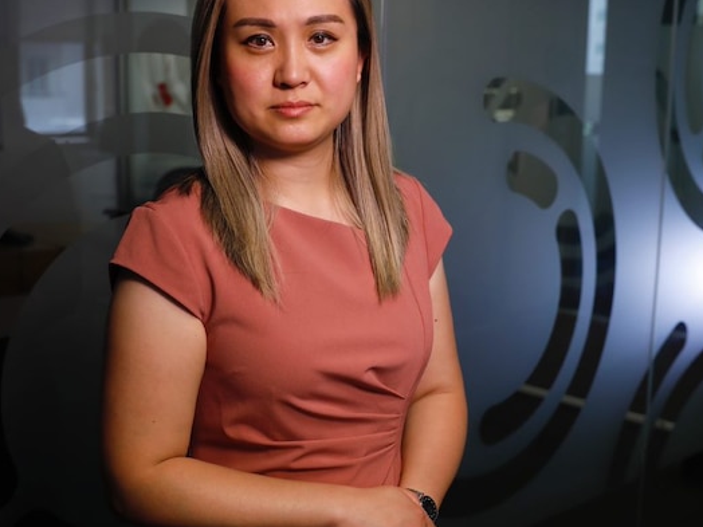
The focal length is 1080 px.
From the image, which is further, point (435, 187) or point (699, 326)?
point (699, 326)

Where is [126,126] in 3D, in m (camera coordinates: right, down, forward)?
(-0.40, -0.24, 1.91)

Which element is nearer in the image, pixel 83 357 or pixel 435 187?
pixel 83 357

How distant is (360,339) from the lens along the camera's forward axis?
4.69 ft

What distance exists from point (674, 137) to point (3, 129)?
1.97 metres

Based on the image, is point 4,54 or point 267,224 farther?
point 4,54

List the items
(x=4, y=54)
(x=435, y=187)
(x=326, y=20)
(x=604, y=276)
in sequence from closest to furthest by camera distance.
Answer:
(x=326, y=20)
(x=4, y=54)
(x=435, y=187)
(x=604, y=276)

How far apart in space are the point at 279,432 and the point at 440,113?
120 centimetres

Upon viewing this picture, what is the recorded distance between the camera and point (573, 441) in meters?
2.96

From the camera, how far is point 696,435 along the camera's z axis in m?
3.42

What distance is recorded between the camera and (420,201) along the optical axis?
163 cm

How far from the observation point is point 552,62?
267cm

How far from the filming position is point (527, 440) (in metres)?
2.82

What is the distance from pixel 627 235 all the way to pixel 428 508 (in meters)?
1.63

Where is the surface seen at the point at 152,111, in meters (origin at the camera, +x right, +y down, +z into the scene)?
(-0.36, -0.27, 1.94)

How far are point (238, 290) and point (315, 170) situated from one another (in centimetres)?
22

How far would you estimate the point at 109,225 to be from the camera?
1.92 metres

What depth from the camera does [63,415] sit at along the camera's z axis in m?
1.93

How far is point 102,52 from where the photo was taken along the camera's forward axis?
6.11 feet

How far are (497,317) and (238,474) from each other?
4.61 feet

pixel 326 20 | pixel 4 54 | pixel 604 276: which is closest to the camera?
pixel 326 20

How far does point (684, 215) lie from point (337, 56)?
6.52ft

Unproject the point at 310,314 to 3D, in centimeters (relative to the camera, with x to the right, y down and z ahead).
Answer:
(-5, 7, 140)
